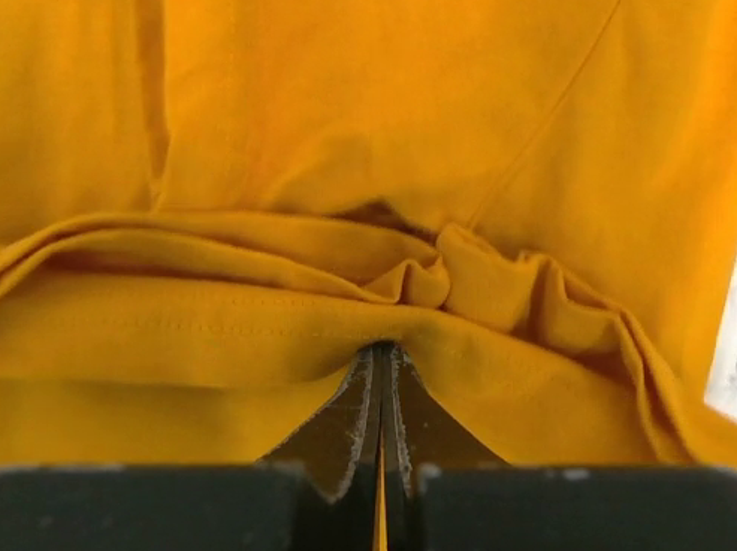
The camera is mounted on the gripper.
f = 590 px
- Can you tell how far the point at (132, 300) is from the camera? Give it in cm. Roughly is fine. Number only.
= 14
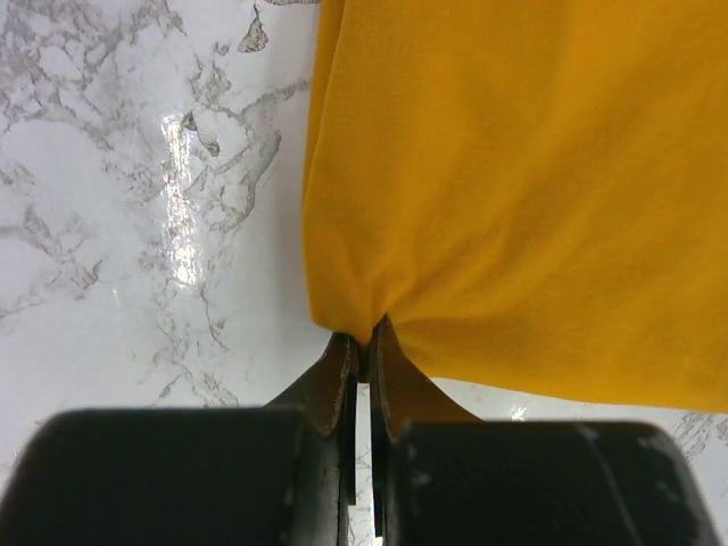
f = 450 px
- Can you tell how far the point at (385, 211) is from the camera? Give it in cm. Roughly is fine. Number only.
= 13
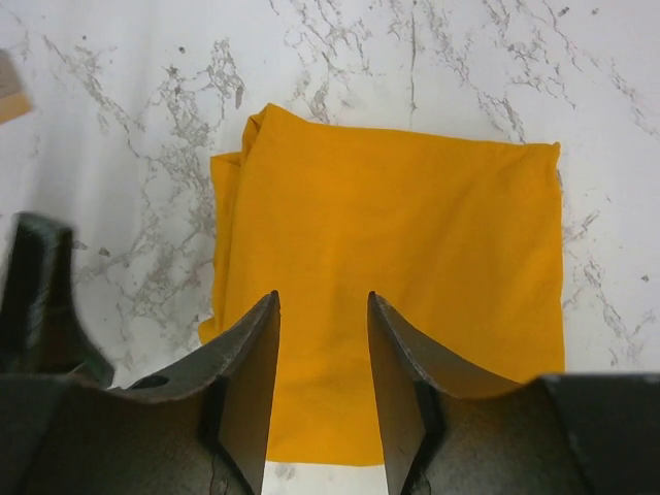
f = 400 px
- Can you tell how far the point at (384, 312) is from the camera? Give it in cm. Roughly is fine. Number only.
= 12
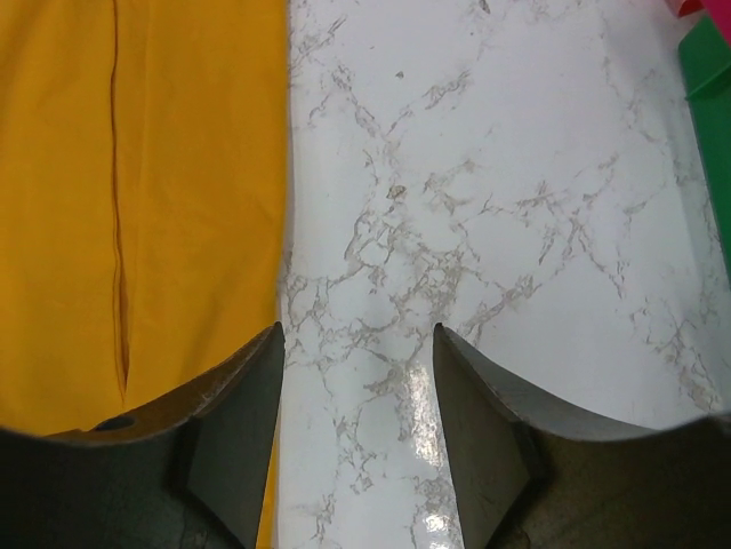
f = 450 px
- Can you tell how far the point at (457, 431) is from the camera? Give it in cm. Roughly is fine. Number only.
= 11
